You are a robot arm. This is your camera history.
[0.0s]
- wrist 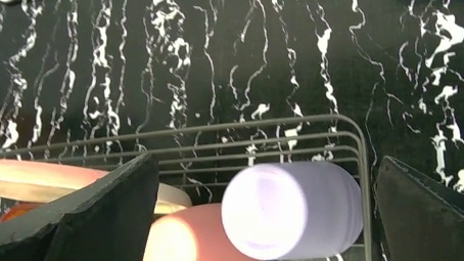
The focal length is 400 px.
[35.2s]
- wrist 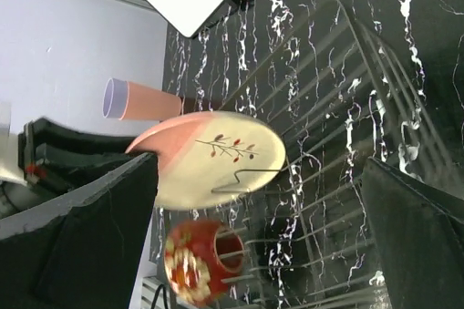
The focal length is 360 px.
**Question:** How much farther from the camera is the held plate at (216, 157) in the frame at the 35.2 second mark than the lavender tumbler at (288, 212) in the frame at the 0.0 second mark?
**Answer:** 202 millimeters

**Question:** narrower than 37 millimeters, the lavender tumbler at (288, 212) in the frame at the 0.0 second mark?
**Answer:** No

